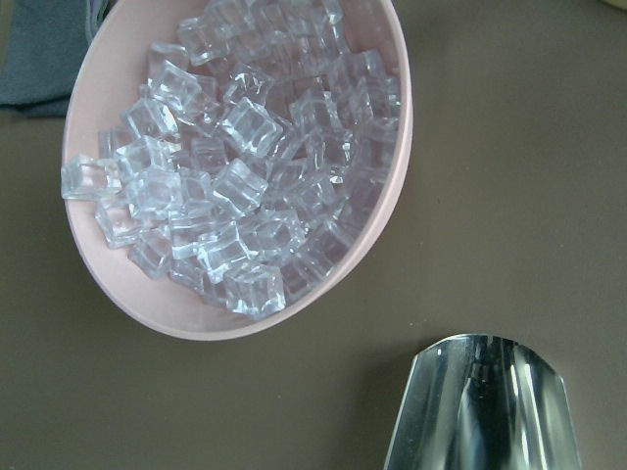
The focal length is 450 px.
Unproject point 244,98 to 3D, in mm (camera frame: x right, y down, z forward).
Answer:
(-40, -76, 256)

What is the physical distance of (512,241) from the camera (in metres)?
0.243

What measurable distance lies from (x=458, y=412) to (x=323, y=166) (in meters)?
0.143

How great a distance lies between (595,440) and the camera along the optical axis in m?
0.220

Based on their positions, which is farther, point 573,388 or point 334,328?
point 334,328

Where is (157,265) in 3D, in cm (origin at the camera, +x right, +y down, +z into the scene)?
(-8.7, 1.8, 25.1)

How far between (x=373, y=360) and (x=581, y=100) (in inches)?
7.16

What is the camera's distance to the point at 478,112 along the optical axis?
0.840 ft

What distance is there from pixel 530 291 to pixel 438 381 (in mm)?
68

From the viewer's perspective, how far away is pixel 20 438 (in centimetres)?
40.6

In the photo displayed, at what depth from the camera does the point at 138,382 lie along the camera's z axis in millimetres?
350

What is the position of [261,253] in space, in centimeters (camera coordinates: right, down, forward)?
(-2.8, 1.0, 23.8)

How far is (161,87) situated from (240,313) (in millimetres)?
137

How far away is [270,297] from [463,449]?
12.1cm

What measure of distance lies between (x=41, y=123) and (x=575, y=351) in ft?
1.525

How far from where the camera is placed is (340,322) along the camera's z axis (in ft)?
0.926

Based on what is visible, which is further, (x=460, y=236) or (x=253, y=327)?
(x=460, y=236)

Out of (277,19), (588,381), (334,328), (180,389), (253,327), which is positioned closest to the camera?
(253,327)

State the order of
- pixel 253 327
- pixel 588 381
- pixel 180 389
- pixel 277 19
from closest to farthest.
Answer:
1. pixel 253 327
2. pixel 588 381
3. pixel 277 19
4. pixel 180 389

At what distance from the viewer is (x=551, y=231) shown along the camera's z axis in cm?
23.6

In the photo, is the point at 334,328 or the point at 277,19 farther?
the point at 334,328

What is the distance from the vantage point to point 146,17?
0.820 ft

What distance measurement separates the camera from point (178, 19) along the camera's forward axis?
259 mm
